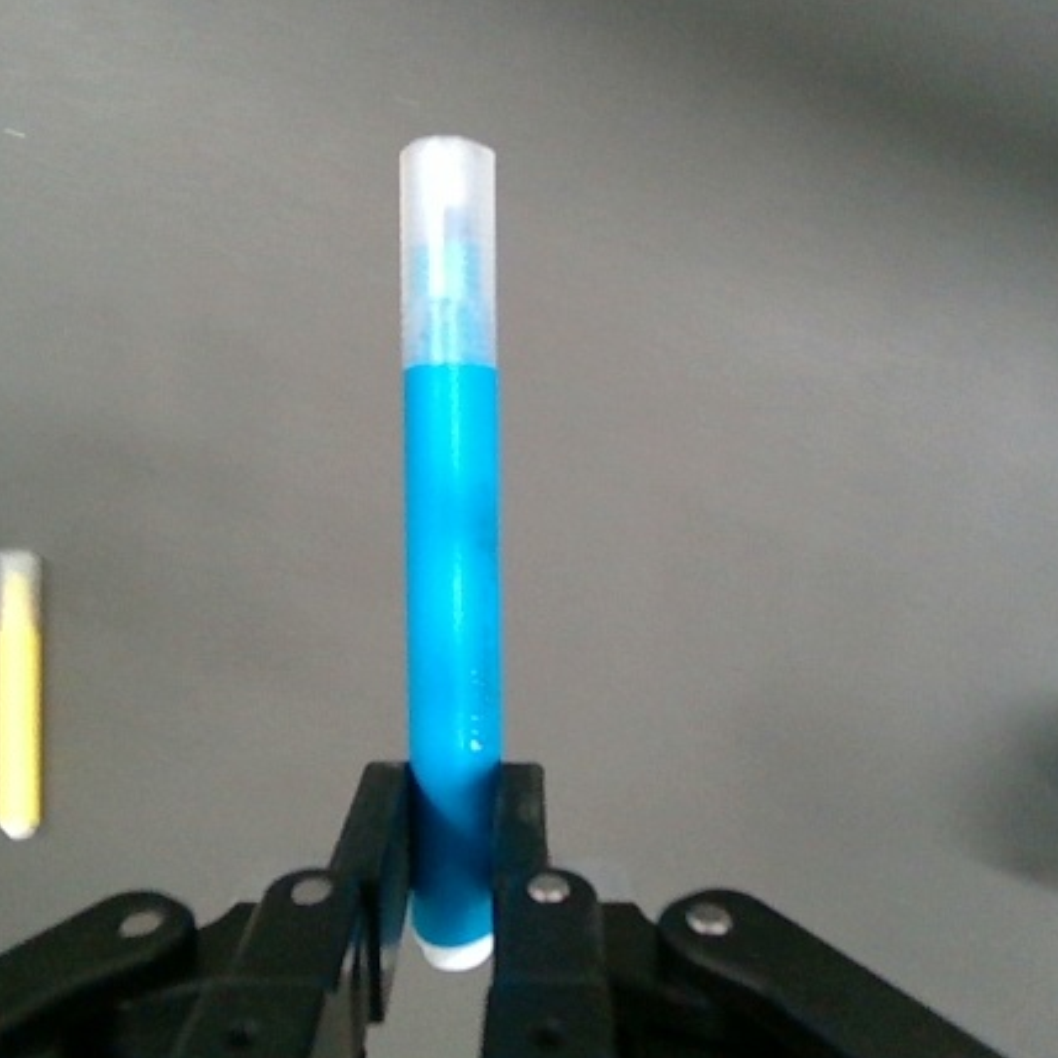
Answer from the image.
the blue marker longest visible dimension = 13.2cm
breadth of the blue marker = 1.4cm
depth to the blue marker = 15.1cm
